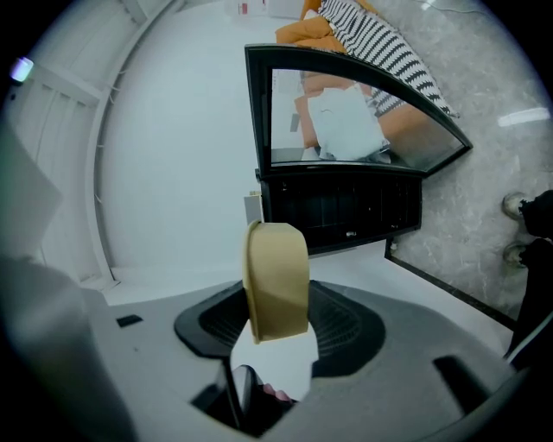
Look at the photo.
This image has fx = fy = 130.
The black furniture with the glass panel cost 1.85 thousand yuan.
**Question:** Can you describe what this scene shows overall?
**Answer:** A wide-angle view of an indoor room shows a tan-yellow block-like object in front of a gripper with dark jaws. Behind it is a black piece of furniture with a glass panel, near orange seating and a black-and-white patterned cloth. Part of a person in dark trousers can be seen at the right edge, on a shiny grey floor.

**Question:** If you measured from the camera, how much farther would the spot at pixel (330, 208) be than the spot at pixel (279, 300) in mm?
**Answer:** approx. 746 mm

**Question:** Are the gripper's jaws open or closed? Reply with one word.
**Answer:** Open

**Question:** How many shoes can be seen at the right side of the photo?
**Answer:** Two shoes

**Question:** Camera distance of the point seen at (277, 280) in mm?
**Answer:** approx. 87 mm

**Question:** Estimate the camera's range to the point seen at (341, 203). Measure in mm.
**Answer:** approx. 834 mm

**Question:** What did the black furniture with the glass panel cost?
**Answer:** 1.85 thousand yuan

